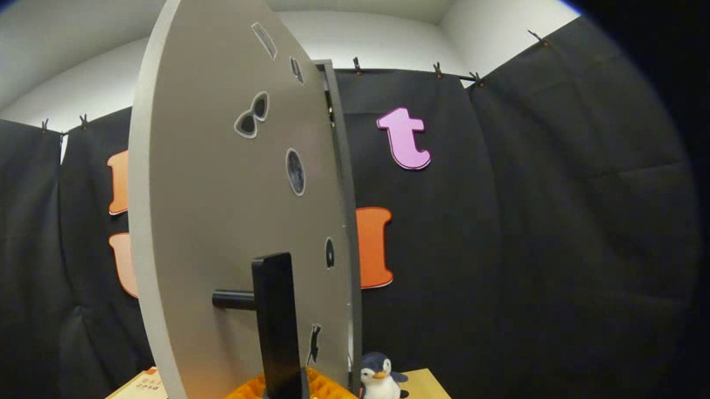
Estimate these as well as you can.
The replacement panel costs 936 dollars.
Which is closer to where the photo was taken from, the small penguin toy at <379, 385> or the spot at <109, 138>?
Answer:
The small penguin toy at <379, 385>
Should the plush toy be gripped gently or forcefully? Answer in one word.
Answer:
Gently
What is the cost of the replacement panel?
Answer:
The replacement panel costs 936 dollars.
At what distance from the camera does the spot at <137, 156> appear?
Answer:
8.8 centimetres
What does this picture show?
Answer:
A grey door-like panel with stickers and a black handle stands in front of black curtains decorated with colourful letters, with a penguin toy near the bottom.
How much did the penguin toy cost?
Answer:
Can't tell from the photo.
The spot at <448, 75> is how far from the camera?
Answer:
111.1 centimetres
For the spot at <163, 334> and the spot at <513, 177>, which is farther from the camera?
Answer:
The spot at <513, 177>
